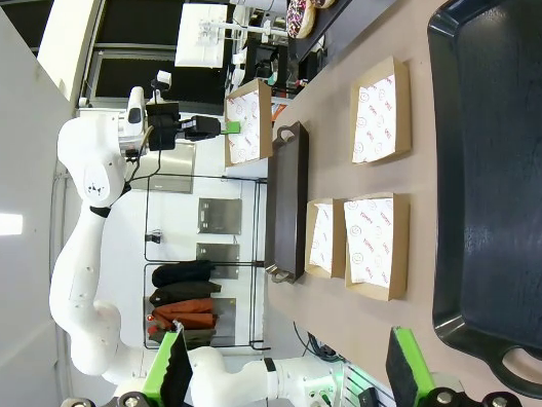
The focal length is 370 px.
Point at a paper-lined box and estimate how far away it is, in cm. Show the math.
Location: (377, 216)
Edges: (376, 193), (376, 298)
Apparent size = 298 - 193 = 105 px
True size: about 15.3 cm
Depth = focal length * true size / apparent size = 370 * 15.3 / 105 = 53.9 cm
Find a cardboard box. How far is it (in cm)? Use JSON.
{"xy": [395, 290], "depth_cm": 47.9}
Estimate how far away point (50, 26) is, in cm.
337.5
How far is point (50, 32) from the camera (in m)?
3.379
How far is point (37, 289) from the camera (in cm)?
297.6
